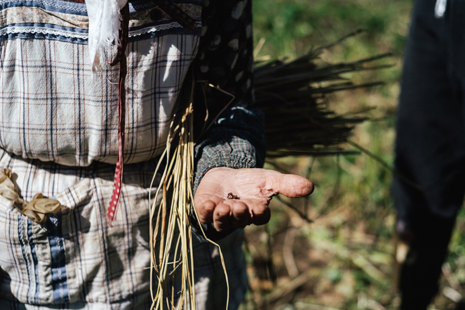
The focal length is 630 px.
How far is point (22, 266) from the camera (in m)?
0.895
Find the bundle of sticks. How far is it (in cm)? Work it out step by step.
Location: (306, 103)
Edge pixels: (266, 142), (389, 53)
Size in the image = sqrt((389 - 266)**2 + (142 - 53)**2) = 152 px
Real size ~ 29.6 cm
Distance = focal length * real size / size in the image = 630 * 29.6 / 152 = 122.7 cm
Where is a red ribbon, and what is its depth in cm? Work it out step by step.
Location: (120, 110)
Edge pixels: (110, 224), (127, 3)
Size in the image = sqrt((127 - 110)**2 + (224 - 3)**2) = 222 px
Real size ~ 28.7 cm
Distance = focal length * real size / size in the image = 630 * 28.7 / 222 = 81.4 cm
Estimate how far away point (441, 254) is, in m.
1.676
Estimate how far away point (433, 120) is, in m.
1.529
